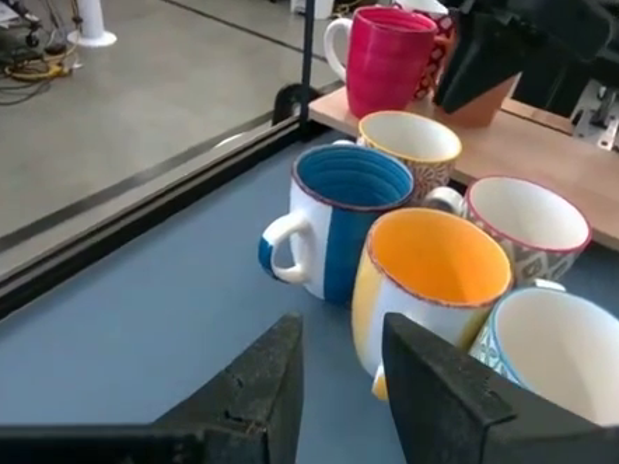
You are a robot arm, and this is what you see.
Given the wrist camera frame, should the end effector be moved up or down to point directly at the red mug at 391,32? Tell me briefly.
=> Up, toward the red mug at 391,32.
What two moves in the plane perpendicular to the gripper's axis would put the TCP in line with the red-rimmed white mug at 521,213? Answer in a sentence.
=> It's 15.2 cm to the right and 3.3 cm down in the gripper's frame.
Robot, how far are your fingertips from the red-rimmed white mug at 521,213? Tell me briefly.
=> Something like 28.0 cm.
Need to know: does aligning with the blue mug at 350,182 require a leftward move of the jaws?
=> nope
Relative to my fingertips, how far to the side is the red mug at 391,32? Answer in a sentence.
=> I'd say 7.5 cm to the right.
